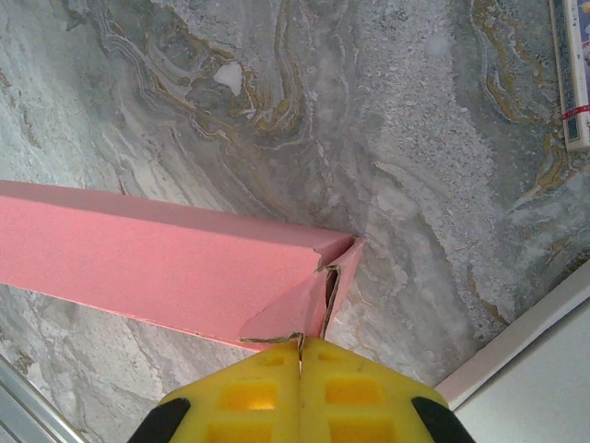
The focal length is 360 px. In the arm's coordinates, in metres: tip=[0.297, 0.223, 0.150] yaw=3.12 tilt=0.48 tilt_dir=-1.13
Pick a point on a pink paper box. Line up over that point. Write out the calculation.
Pink paper box: at (181, 246)
Spot straight below the gripper: (346, 277)
Error right in the image ≈ -0.046 m
Error up in the image ≈ 0.027 m
Image right, in the arm's axes = (cos(yaw), sin(yaw)) = (cos(3.12), sin(3.12)) = (-1.000, 0.022)
Image up, in the arm's axes = (-sin(yaw), cos(yaw)) = (-0.022, -1.000)
Move = error right × image right + error up × image up = -0.046 × (-1.000, 0.022) + 0.027 × (-0.022, -1.000) = (0.045, -0.028) m
Target = tip + move = (0.297, 0.223) + (0.045, -0.028) = (0.342, 0.195) m
Distance to move = √(0.045² + (-0.028)²) = 0.053 m
Lined up already (within 0.02 m)? 0.053 ≥ 0.02, so no
